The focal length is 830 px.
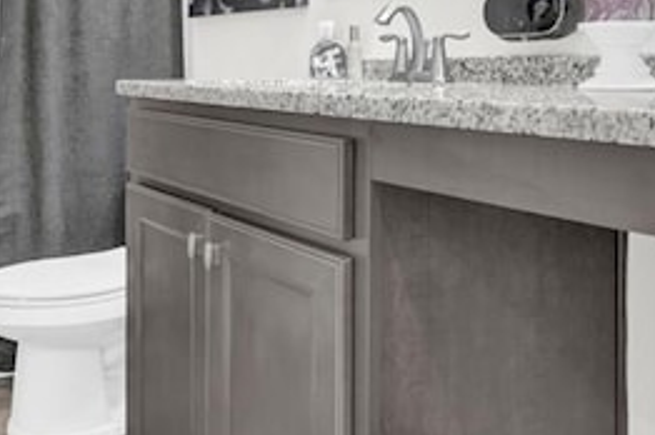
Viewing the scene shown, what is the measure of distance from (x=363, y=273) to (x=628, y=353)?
0.59 m

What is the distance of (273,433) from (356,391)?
0.22 metres

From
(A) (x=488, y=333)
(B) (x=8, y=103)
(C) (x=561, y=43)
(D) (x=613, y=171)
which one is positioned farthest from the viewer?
(B) (x=8, y=103)

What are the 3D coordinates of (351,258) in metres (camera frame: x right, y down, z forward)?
(0.03, 0.05, 1.11)

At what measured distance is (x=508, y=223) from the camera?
1234mm

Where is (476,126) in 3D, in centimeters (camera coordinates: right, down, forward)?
(15, -10, 88)

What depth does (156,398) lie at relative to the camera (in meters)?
1.66

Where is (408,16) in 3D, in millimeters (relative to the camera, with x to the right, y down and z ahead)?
(162, -410, 1676)

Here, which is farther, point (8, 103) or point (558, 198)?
point (8, 103)

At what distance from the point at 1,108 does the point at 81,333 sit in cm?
77

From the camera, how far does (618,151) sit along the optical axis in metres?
0.77

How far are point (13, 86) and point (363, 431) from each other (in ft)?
5.51

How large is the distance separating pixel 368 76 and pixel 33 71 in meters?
1.08

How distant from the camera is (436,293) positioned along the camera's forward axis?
3.78ft

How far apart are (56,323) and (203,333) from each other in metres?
0.66

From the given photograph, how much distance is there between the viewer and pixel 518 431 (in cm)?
131

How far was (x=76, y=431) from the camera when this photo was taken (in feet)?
6.98

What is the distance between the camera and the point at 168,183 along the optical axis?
1.56m

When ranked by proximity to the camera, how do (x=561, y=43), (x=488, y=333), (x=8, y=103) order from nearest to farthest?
(x=488, y=333), (x=561, y=43), (x=8, y=103)

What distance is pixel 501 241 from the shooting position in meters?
1.22

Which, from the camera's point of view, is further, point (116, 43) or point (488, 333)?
point (116, 43)

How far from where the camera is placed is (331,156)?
1.11 meters

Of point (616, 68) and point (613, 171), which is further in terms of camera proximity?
point (616, 68)
